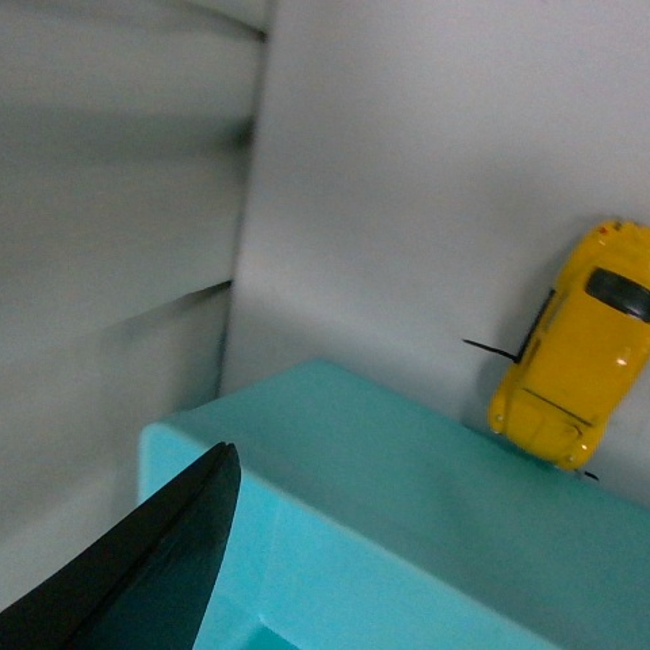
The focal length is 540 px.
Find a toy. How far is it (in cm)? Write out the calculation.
Pixel: (589, 345)
Opposite edges: (543, 310), (643, 370)
Apparent span = √((643 - 543)² + (370 - 310)²) = 117 px
Actual span ≈ 4.0 cm
Depth = focal length × actual span / apparent span = 540 × 4.0 / 117 = 18.5 cm
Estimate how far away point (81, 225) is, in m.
0.180
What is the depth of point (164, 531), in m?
0.074
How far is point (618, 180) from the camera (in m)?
0.212
